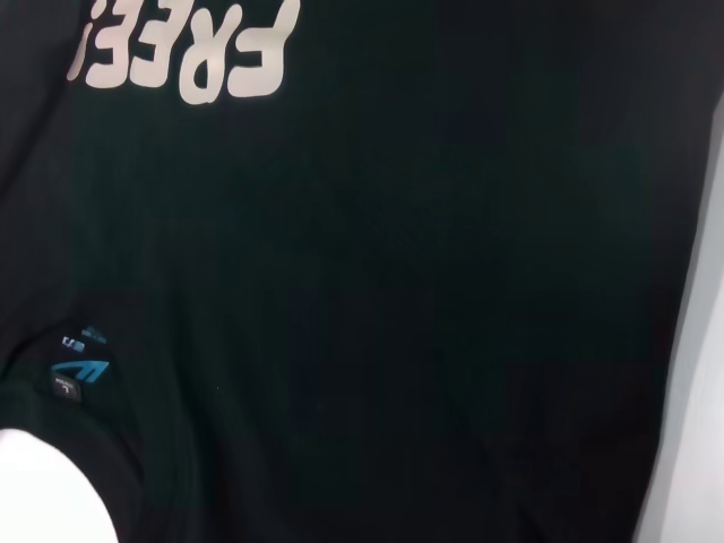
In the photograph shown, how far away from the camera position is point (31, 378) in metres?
0.36

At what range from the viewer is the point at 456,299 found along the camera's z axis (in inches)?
9.46

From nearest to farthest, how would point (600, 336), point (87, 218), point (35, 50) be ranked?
point (600, 336), point (87, 218), point (35, 50)

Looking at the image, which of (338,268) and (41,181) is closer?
(338,268)

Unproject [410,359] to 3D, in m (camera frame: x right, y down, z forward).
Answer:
(0.015, 0.031, 0.246)

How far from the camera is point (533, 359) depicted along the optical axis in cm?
22.2

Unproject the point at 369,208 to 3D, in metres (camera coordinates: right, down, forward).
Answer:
(0.000, -0.025, 0.267)

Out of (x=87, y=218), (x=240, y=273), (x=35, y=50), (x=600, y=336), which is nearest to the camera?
(x=600, y=336)

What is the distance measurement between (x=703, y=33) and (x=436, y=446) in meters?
0.16

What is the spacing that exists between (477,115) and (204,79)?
15.5 cm

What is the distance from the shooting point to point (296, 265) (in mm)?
282

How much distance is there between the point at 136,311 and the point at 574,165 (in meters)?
0.21

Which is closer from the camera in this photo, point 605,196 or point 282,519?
point 605,196

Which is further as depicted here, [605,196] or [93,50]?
[93,50]

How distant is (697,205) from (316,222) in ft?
0.46

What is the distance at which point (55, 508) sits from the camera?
34.1 centimetres

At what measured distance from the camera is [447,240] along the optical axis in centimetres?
24.6

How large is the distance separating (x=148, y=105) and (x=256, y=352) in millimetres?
157

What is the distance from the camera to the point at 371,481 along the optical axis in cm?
24.5

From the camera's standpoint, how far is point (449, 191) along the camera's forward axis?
0.25 meters

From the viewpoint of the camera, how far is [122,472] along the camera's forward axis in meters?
0.31

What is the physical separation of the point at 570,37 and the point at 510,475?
0.481 ft

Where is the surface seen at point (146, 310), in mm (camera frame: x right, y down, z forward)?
(-105, 18, 326)
